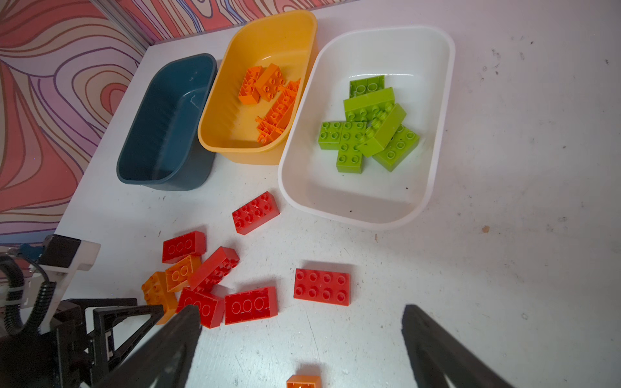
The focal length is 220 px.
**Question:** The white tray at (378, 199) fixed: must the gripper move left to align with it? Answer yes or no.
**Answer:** no

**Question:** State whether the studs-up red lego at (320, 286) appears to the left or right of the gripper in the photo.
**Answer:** right

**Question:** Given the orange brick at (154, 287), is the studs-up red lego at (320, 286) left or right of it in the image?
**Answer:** right

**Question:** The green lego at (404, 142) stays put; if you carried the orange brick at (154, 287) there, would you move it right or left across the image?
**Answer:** right

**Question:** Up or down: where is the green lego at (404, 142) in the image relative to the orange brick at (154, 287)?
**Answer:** up

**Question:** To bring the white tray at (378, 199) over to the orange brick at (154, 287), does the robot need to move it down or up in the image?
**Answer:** down

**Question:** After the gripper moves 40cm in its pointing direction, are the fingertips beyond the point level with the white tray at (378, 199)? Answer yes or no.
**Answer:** yes

